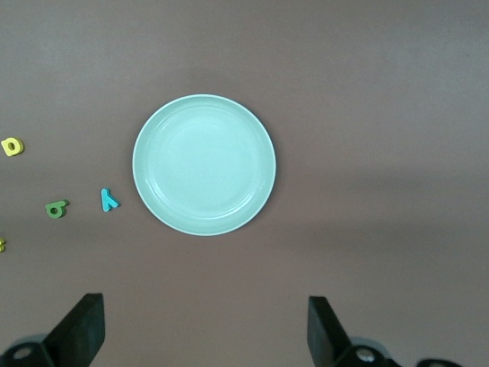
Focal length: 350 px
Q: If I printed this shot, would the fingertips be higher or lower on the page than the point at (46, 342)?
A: Higher.
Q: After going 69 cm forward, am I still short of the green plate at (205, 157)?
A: No.
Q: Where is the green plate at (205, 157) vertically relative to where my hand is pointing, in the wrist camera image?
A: Up 4.9 cm.
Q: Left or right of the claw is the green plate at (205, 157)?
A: Left.
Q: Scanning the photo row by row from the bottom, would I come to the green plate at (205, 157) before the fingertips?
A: No.
